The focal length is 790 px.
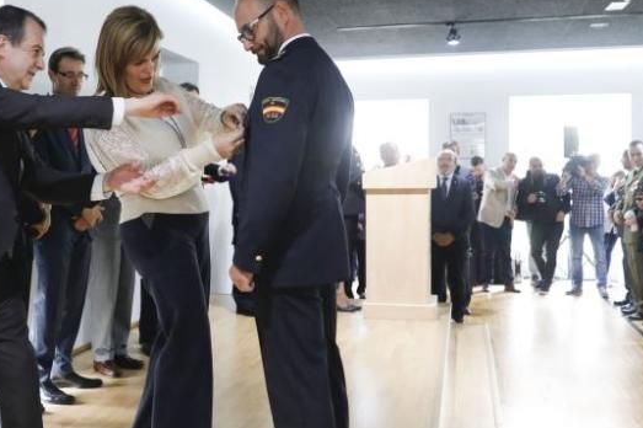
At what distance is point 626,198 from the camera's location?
826 cm

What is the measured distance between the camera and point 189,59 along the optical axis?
7.76 meters

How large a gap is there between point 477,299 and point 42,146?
21.1 ft

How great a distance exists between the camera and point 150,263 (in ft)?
8.55

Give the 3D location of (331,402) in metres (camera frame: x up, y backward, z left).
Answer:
(-0.57, -2.44, -0.02)

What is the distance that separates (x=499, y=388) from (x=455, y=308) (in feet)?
7.30

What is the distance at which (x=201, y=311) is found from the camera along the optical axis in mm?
2646

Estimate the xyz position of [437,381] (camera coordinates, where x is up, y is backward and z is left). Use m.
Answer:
(-0.98, -4.80, -0.66)

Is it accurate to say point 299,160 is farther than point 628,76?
No

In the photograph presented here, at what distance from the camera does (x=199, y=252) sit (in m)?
2.92

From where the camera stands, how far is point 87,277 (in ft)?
14.6

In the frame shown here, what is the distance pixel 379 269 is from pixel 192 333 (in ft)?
15.6

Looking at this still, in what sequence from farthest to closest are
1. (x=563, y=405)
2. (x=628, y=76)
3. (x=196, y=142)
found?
(x=628, y=76) → (x=563, y=405) → (x=196, y=142)

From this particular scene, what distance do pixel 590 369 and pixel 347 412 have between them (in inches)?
150

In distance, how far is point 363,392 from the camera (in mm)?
4465

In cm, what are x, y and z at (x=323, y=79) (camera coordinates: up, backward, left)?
(41, -239, 0)

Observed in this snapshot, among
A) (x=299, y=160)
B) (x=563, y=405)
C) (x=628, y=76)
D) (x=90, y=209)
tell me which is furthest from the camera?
(x=628, y=76)

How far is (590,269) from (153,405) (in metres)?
11.1

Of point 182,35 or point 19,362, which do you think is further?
point 182,35

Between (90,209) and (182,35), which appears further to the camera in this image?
(182,35)

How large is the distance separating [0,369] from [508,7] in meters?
7.56

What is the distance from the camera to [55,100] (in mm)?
2142

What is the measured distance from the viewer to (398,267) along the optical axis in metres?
7.26
